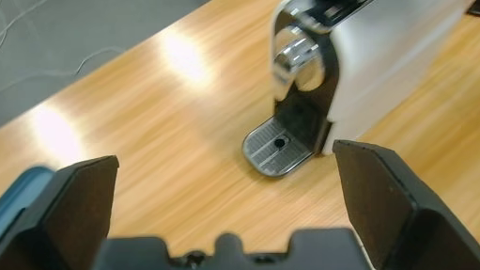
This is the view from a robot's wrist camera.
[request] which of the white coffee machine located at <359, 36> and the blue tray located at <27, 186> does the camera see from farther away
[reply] blue tray
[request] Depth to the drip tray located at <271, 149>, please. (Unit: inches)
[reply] 15.7
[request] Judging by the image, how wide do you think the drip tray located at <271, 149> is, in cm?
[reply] 8.2
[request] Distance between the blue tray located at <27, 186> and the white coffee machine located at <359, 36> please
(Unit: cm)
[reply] 50.4
